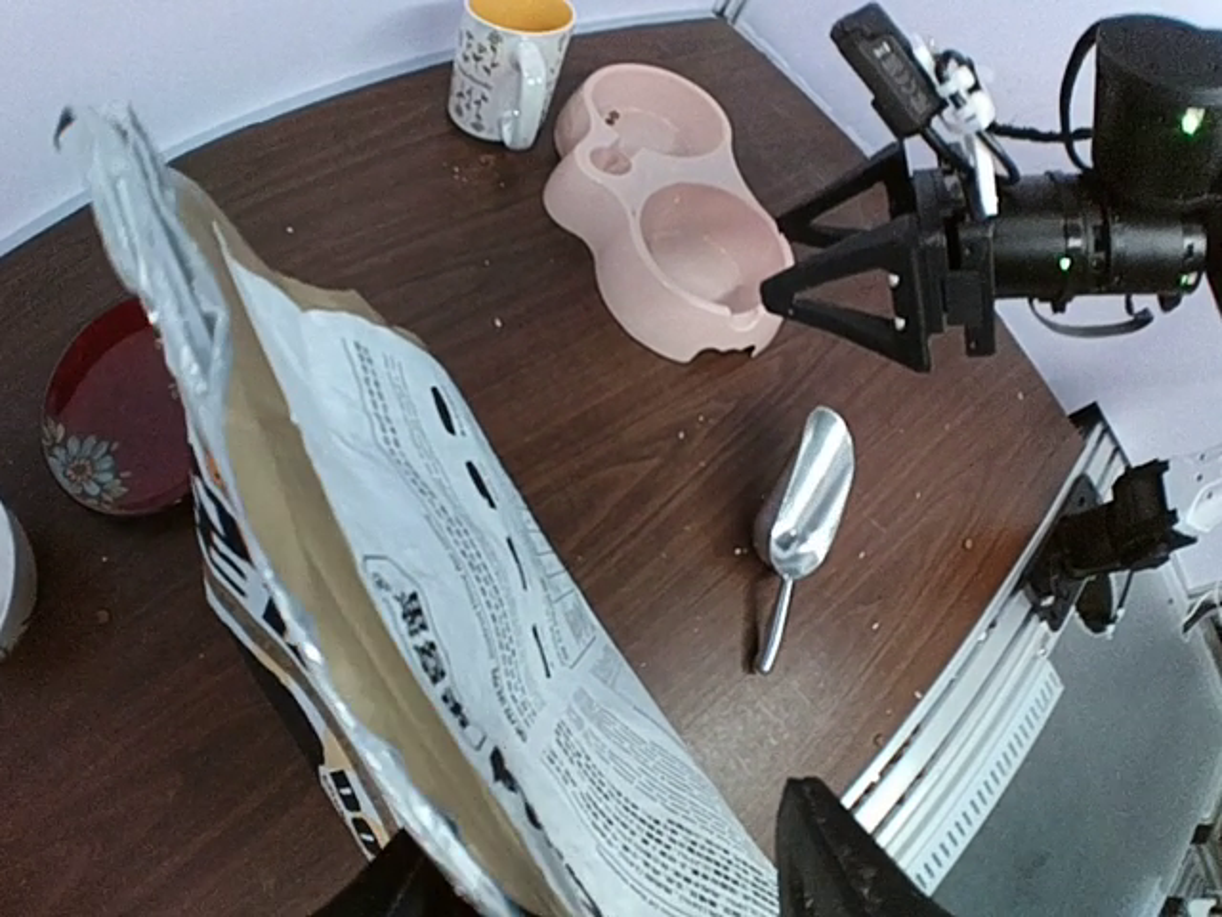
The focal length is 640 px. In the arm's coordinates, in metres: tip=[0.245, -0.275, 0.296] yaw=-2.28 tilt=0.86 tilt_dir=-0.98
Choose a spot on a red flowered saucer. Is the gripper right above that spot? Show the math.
Red flowered saucer: at (117, 449)
Going straight down, the gripper lands at: (483, 748)
Offset right in the picture ≈ -0.257 m
Offset up in the picture ≈ 0.149 m
Picture right, in the arm's axes = (cos(yaw), sin(yaw)) = (cos(-2.28), sin(-2.28)) = (-0.651, -0.759)
Picture up, in the arm's axes = (-sin(yaw), cos(yaw)) = (0.759, -0.651)
Move = offset right × picture right + offset up × picture up = -0.257 × (-0.651, -0.759) + 0.149 × (0.759, -0.651) = (0.280, 0.098) m
Goal = tip + move = (0.245, -0.275) + (0.280, 0.098) = (0.525, -0.177) m
Length of the move = √(0.280² + 0.098²) = 0.297 m
Lined up (within 0.02 m)? 0.297 ≥ 0.02, so no
